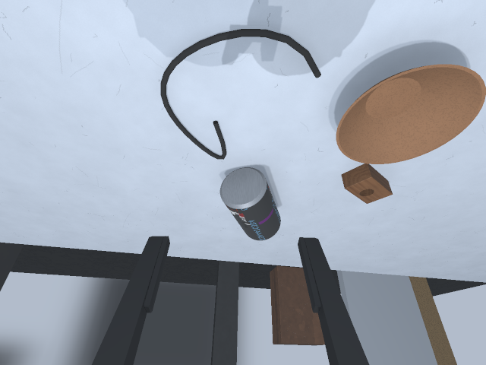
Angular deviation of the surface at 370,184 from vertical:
90 degrees
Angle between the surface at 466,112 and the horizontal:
51 degrees
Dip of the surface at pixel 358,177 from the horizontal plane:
89 degrees
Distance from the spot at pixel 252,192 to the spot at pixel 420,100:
20.7 cm
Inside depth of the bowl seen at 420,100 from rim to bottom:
3.6 cm
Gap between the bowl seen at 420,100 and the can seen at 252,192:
10.4 cm
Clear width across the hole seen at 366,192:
2.0 cm
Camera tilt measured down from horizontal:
34 degrees
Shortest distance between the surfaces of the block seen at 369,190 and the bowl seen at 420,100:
4.9 cm
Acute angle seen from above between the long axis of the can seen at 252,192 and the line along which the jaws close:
72 degrees
